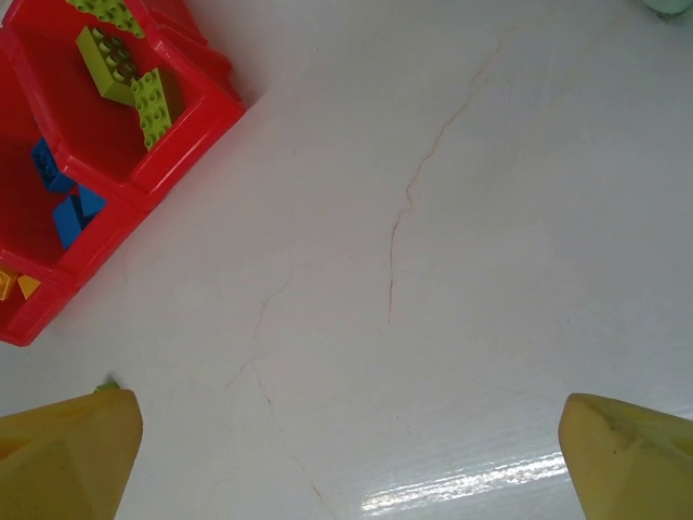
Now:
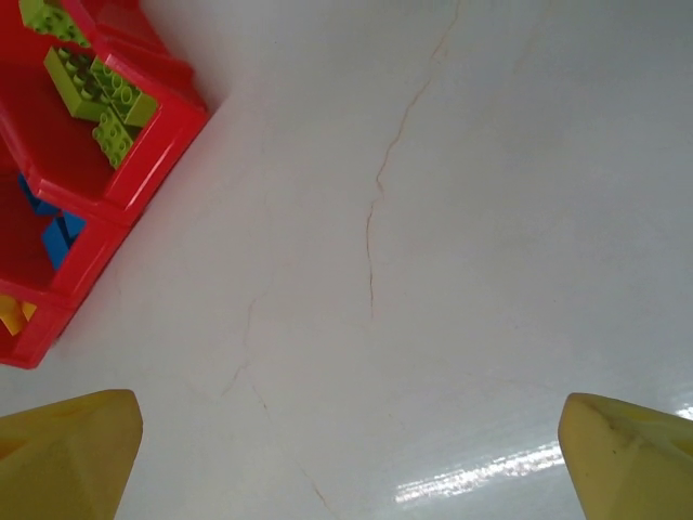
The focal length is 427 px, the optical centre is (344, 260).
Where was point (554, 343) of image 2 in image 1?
[565, 360]
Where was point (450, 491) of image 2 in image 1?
[450, 494]
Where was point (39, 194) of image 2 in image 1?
[64, 170]
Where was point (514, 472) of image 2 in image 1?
[515, 480]
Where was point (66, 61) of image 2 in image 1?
[100, 41]
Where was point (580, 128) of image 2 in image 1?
[609, 162]
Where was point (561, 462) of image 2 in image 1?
[561, 471]
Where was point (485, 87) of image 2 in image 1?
[522, 114]
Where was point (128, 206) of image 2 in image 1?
[152, 191]
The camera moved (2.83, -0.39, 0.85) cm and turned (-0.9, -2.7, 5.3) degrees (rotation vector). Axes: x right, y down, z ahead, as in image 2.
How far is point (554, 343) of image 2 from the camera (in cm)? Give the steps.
Same point in image 1: (565, 360)
Lens distortion: small
With the camera's turn undone = (565, 360) rotated by (0.9, 2.7, -5.3) degrees = (599, 333)
Parallax in x = 599 − 554 = 45 px
Pixels from centre = 599 − 344 = 255 px
Depth = (focal length × move right − pixels from centre × move ahead) ÷ parallax = (427 × 2.83 − 255 × 0.85) ÷ 45 = (1208.41 − 216.75) ÷ 45 = 991.66 ÷ 45 = 22.0 cm
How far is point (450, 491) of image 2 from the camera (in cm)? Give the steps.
Same point in image 1: (450, 494)
Lens distortion: small
With the camera's turn undone = (450, 494) rotated by (0.9, 2.7, -5.3) degrees = (492, 477)
Parallax in x = 492 − 450 = 42 px
Pixels from centre = 492 − 344 = 148 px
Depth = (focal length × move right − pixels from centre × move ahead) ÷ parallax = (427 × 2.83 − 148 × 0.85) ÷ 42 = (1208.41 − 125.8) ÷ 42 = 1082.61 ÷ 42 = 25.8 cm
